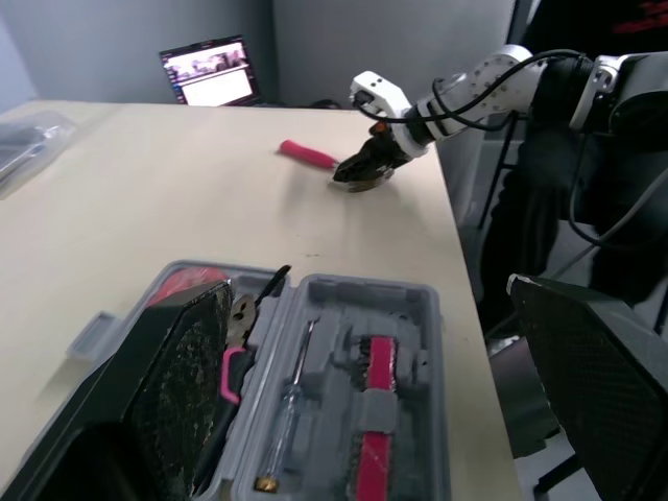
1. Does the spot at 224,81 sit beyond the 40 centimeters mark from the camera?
Yes.
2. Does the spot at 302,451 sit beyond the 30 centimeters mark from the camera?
No.
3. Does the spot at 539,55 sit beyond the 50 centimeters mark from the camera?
No.
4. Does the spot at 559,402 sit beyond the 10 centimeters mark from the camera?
No.
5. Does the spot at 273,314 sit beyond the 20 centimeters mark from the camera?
Yes.
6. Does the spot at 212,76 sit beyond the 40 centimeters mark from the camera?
Yes.
